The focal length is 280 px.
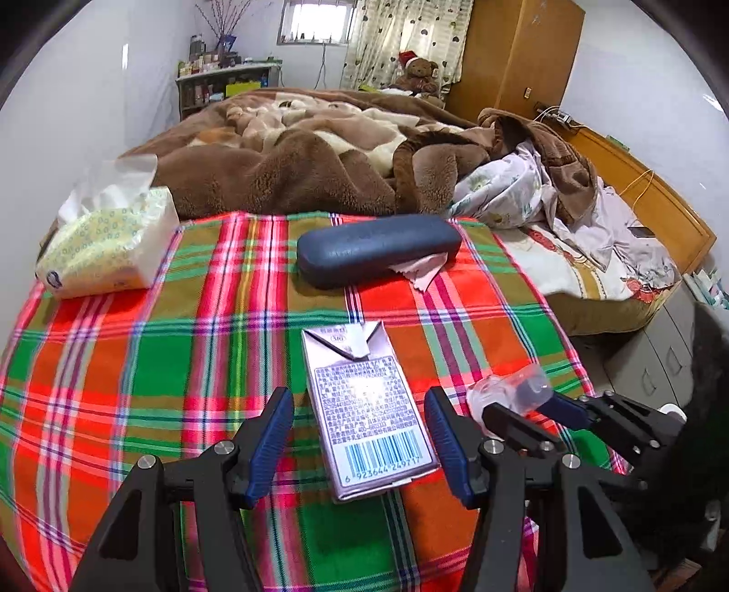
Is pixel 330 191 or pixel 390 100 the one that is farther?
pixel 390 100

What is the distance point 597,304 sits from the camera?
517mm

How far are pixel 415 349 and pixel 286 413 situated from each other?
0.10 metres

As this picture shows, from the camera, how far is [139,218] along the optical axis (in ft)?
0.52

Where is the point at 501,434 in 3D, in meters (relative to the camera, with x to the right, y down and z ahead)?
(0.077, 0.063, 0.132)

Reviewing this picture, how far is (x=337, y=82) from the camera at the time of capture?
5.380 ft

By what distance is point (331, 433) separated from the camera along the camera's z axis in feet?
0.29

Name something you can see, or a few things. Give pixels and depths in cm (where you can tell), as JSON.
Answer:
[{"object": "purple drink carton", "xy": [360, 364], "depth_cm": 10.7}, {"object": "dark blue glasses case", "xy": [378, 248]}, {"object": "pink cloth", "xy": [424, 269], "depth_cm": 22.2}, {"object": "brown blanket", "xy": [296, 160], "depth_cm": 33.6}, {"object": "tissue pack", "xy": [105, 246]}, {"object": "plaid tablecloth", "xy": [137, 364], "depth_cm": 13.8}]

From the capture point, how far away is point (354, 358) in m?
0.11

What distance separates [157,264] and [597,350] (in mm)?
1411

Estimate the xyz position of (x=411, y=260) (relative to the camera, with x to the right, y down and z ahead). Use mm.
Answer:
(39, -47, 216)

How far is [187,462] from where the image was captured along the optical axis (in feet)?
0.21

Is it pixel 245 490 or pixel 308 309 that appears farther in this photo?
pixel 308 309

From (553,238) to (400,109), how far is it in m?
0.87

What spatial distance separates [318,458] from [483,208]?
484mm

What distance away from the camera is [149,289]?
0.17 m

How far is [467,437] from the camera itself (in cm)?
8.0

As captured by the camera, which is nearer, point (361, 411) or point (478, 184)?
point (361, 411)
